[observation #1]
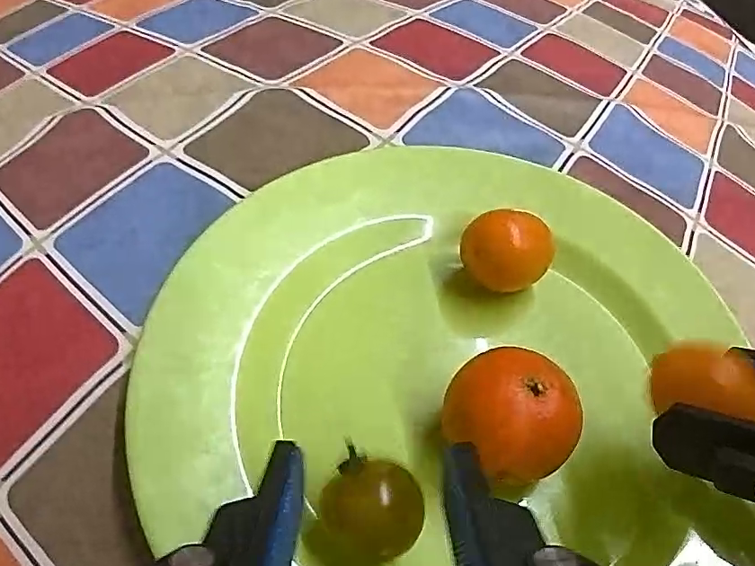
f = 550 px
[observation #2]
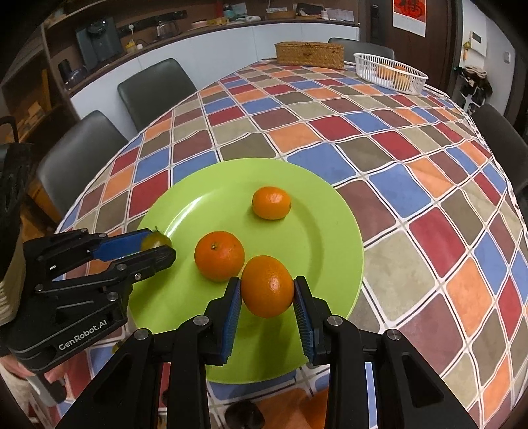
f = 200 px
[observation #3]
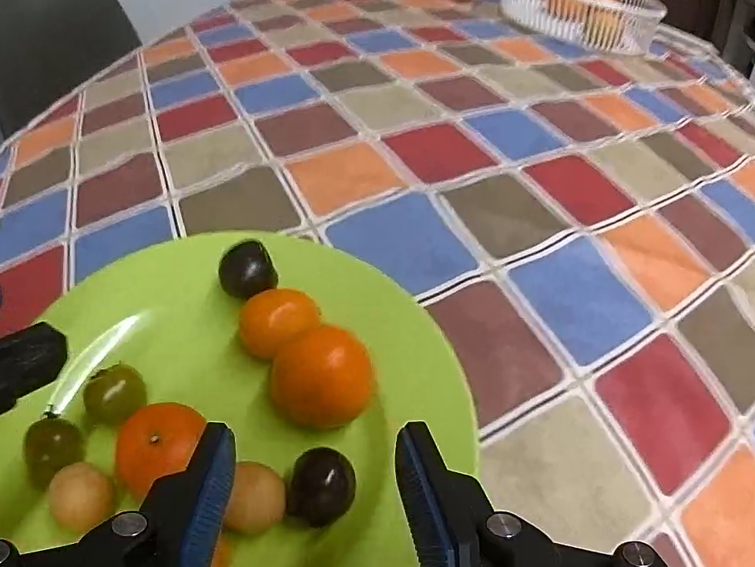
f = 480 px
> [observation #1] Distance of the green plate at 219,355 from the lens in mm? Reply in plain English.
The green plate at 219,355 is at a depth of 164mm.
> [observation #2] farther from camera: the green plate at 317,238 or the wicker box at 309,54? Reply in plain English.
Of the green plate at 317,238 and the wicker box at 309,54, the one sitting further away is the wicker box.
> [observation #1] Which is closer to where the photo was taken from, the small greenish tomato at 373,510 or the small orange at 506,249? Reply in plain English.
Comparing the small greenish tomato at 373,510 and the small orange at 506,249, the smaller distance from the camera belongs to the small greenish tomato.
